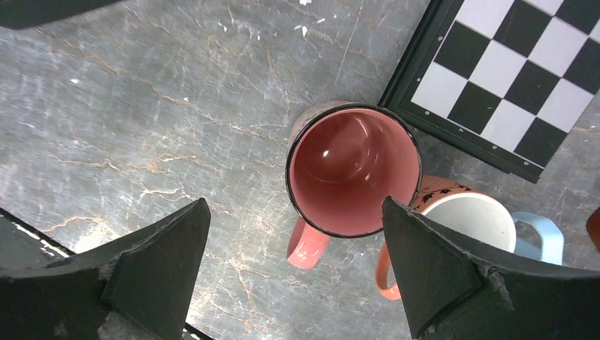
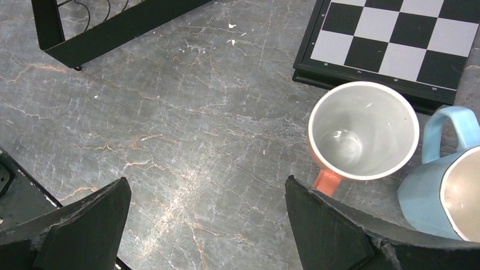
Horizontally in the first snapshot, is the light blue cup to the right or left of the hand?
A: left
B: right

B: right

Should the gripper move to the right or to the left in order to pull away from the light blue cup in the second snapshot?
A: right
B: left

B: left

